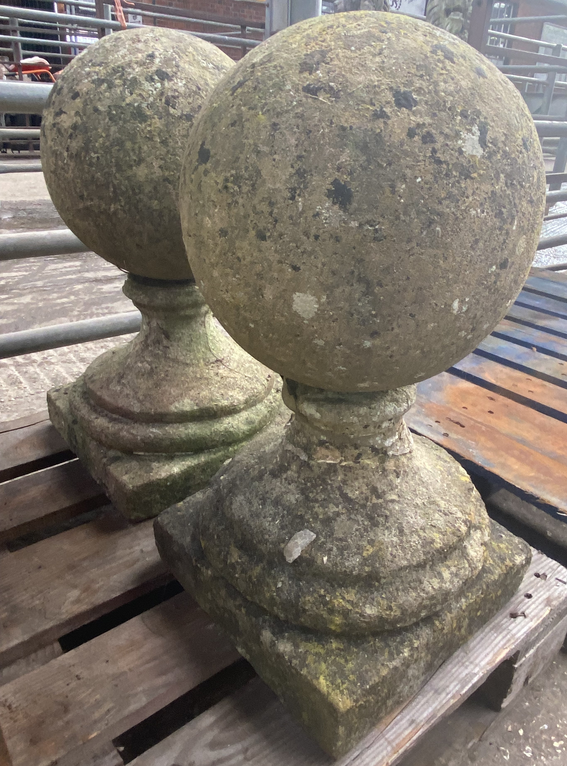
Operator: Range to the spot at <351, 288>?
Robot: roughly 27.4 in
Operator: Which one is less deep in the scene, the square stone base @ <338, 662> or the weathered stone sphere @ <363, 201>?
Robot: the weathered stone sphere
Operator: What depth does the camera see the spot at <149, 354> at?
Robot: roughly 44.8 in
Operator: How far is the stone plinth @ <165, 402> from me, looking through this camera?
Robot: roughly 43.2 in
